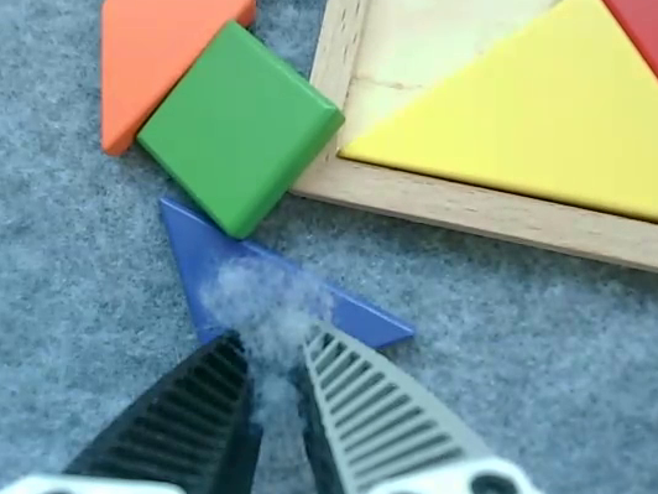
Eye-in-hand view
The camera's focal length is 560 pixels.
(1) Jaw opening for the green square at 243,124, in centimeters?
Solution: approximately 3.5cm
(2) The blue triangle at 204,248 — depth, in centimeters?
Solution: approximately 12.4cm
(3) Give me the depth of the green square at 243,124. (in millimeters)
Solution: approximately 119mm
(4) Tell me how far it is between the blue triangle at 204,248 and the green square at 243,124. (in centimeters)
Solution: approximately 2.8cm
